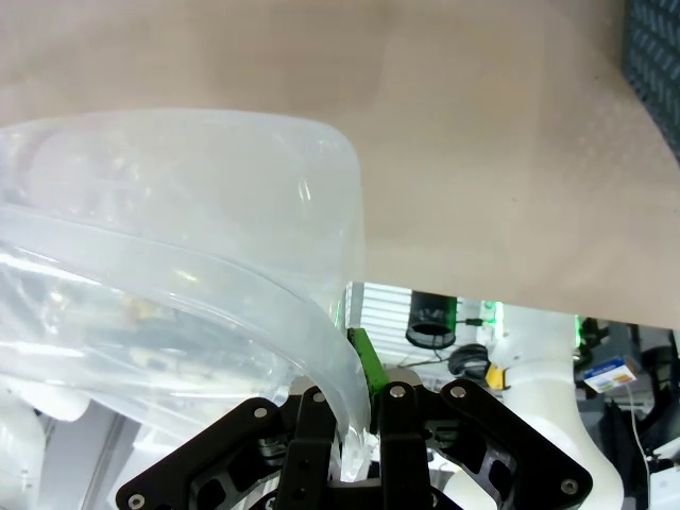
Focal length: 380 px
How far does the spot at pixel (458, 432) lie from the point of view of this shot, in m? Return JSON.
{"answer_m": 0.099}
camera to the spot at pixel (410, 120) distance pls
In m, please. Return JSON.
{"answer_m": 0.268}
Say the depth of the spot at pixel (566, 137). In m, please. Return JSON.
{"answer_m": 0.243}
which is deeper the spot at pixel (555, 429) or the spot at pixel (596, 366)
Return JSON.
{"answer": "spot at pixel (596, 366)"}
